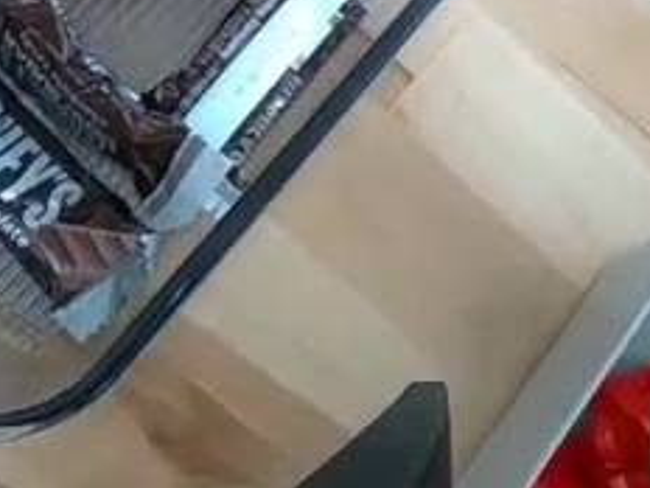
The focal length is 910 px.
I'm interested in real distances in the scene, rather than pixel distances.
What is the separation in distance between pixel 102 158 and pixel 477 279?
0.329 ft

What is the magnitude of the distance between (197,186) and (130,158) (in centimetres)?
1.6

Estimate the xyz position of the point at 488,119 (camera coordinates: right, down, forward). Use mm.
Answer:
(47, -36, 259)

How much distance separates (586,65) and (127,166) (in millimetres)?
135

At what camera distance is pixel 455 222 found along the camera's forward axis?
0.826 ft

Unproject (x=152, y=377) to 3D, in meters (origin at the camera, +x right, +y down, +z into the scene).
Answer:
(-0.041, 0.033, 0.233)

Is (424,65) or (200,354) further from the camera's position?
(424,65)

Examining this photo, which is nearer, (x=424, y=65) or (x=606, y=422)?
(x=606, y=422)

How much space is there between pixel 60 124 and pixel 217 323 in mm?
59

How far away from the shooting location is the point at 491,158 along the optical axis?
0.842 feet

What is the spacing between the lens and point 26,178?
223 millimetres

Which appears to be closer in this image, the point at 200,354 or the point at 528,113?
the point at 200,354

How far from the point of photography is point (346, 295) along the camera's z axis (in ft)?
0.800

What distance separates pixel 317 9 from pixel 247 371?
9.3 centimetres

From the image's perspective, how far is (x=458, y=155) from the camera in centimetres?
25.5

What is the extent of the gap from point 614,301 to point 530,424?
0.129ft

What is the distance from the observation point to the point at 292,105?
0.796 feet

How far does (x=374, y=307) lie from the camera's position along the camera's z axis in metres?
0.244

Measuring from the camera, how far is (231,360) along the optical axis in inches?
9.30

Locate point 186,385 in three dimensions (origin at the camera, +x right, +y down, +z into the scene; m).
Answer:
(-0.033, 0.035, 0.234)

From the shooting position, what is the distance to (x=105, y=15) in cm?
23.9
